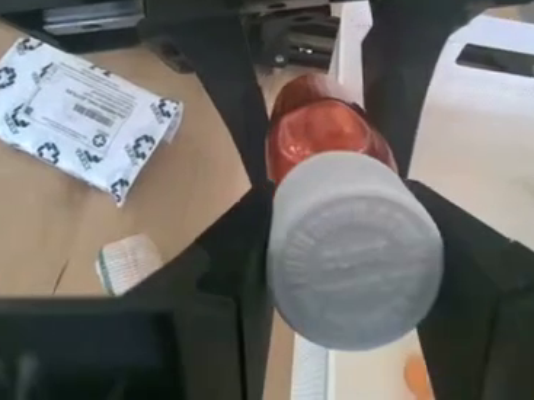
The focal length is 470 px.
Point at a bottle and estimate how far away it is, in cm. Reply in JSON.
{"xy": [355, 239], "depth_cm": 7.7}
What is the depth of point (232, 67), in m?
0.14
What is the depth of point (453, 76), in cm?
40.8
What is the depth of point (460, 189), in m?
0.52
